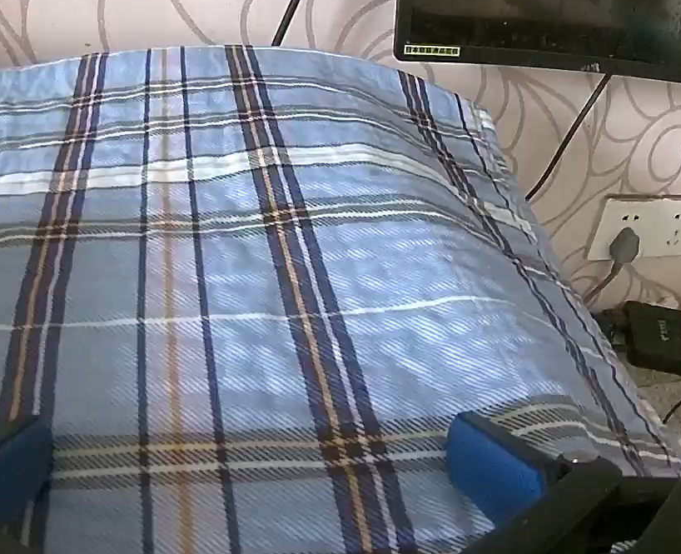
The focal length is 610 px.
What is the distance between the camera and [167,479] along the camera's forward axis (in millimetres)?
144

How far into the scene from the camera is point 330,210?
23.9cm

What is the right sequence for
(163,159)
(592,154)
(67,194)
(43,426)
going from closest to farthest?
(43,426)
(67,194)
(163,159)
(592,154)

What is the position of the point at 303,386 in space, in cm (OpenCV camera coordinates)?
(-1.0, 3.1, 17.2)

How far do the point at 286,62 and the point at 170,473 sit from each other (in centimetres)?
26.6

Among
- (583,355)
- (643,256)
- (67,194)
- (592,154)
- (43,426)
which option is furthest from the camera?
(643,256)

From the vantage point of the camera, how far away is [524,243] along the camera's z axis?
289 mm

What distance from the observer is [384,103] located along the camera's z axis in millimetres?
342

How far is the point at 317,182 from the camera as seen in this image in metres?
0.25

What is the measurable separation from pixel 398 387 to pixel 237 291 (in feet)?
0.20

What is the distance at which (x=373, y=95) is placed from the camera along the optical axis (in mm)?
343

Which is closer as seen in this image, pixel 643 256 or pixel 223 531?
pixel 223 531

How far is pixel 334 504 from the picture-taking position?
144mm

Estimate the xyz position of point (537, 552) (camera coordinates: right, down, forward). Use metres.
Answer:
(0.025, 0.033, 0.067)

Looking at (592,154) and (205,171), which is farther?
(592,154)

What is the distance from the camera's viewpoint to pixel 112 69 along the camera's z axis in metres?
0.33

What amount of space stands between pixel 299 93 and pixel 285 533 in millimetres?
238

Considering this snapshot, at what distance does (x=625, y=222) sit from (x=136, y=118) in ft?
1.96

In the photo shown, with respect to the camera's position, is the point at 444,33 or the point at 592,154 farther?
the point at 592,154

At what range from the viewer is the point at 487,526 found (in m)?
0.14

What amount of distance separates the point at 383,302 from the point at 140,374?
0.264ft

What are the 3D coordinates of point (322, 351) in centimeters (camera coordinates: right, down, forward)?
(-0.5, 2.2, 18.3)
